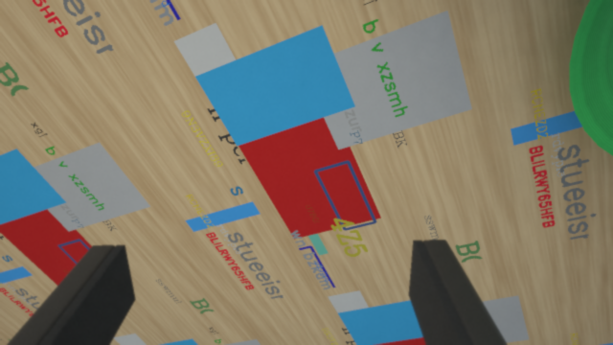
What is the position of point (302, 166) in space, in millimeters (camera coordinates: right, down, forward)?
(-3, -4, 297)

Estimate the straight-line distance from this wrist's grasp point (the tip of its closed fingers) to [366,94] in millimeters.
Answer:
173

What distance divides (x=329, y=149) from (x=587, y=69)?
0.148 meters

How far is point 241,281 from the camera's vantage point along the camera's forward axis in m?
0.375

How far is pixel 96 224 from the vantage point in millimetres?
353

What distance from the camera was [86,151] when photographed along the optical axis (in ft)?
1.017

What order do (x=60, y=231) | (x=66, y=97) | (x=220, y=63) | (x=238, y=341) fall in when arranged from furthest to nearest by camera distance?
(x=238, y=341) → (x=60, y=231) → (x=66, y=97) → (x=220, y=63)

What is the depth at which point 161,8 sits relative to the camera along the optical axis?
24.4 centimetres

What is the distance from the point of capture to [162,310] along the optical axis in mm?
414

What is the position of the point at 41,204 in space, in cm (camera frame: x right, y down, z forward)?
(-21.0, 2.5, 34.6)

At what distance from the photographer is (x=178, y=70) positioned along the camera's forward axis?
0.870ft

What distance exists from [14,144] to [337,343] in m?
0.316

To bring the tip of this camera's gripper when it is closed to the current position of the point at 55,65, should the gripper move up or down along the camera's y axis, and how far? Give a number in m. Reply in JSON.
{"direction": "up", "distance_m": 0.091}

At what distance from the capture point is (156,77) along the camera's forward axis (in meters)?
0.269

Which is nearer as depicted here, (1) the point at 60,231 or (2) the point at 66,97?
(2) the point at 66,97

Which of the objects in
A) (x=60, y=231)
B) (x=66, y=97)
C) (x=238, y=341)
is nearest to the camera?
(x=66, y=97)

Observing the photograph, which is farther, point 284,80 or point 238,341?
point 238,341

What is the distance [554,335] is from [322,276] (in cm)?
20.6

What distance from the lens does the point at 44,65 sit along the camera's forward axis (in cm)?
27.3

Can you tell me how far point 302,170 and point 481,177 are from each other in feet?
0.388

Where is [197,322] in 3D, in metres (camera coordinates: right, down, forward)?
(-0.104, 0.143, 0.418)

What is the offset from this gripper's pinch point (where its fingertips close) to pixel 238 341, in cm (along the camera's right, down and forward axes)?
(-5.7, 14.2, 32.0)

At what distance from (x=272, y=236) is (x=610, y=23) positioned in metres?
0.247

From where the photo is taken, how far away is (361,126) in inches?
10.81

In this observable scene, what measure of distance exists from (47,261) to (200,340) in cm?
16.0

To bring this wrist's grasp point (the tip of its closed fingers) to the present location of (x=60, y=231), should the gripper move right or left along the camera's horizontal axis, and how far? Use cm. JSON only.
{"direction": "left", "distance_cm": 19.5}
